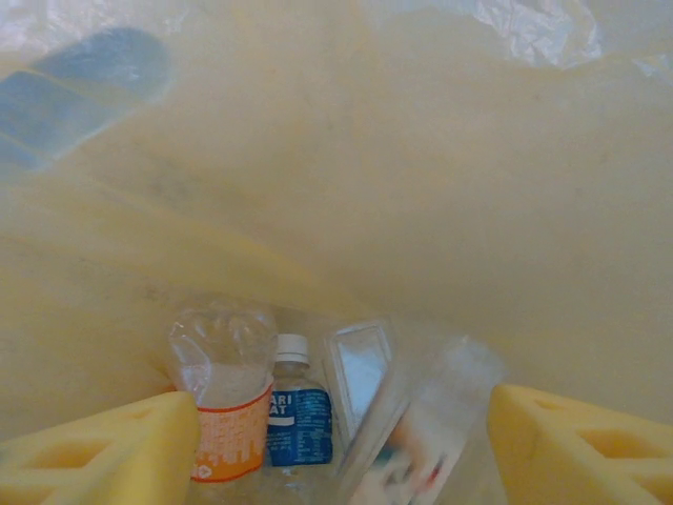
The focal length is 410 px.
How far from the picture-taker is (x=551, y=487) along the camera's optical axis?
0.223 feet

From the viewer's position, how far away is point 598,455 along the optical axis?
6.1 centimetres

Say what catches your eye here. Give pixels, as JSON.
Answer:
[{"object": "orange-labelled crushed bottle", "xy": [222, 404]}]

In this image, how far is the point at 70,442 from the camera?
0.071 m

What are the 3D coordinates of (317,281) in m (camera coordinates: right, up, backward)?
(-0.012, -0.016, -0.229)

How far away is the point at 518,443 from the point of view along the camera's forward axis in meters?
0.080

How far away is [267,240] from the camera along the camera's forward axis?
8.27 inches

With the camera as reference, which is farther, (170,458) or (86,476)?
(170,458)

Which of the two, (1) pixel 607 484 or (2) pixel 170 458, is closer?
(1) pixel 607 484

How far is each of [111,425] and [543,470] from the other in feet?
0.251

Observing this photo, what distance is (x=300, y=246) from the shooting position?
0.707 ft

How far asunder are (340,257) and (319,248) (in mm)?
12

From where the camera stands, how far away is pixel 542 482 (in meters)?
0.071

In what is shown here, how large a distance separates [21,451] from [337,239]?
0.162 m

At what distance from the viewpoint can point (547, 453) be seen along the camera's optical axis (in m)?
0.069

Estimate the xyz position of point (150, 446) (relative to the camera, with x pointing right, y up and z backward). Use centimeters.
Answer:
(-3.3, -3.4, -7.2)

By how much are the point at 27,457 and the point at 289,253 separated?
158mm
